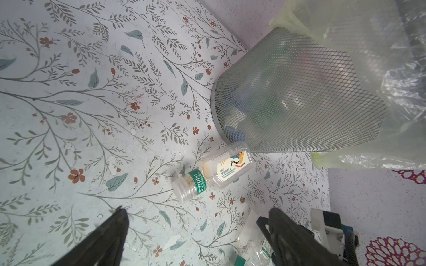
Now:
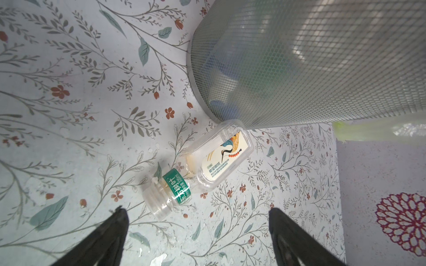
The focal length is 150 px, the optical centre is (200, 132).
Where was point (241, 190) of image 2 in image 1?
[241, 201]
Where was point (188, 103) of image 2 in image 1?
[208, 125]
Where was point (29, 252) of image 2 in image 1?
[101, 204]
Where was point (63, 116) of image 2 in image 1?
[133, 121]
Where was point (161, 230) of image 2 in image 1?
[179, 215]
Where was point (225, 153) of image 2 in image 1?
[233, 163]
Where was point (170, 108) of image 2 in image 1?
[196, 127]
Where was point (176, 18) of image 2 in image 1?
[207, 67]
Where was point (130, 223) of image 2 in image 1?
[160, 203]
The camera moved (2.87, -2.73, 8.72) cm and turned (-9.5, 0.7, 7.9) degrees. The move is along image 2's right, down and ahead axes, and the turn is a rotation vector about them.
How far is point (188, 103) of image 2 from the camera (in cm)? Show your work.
Same point in image 1: (208, 125)
Lens distortion: small
Without the rotation = (208, 125) rotated by (9.5, -0.7, -7.9) degrees = (204, 99)
Parallax in x = 204 - 188 = 16 px
Pixels from centre = 204 - 200 = 4 px
Depth = (focal length · move right - pixels from centre · move ahead) / parallax = (150 · 2.87 - 4 · 8.72) / 16 = (430.5 - 34.88) / 16 = 395.62 / 16 = 24.7 cm
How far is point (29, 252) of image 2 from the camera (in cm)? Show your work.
Same point in image 1: (101, 204)
Lens distortion: small, but non-square pixels can throw off triangulation
Depth by eye ≈ 14.0 cm
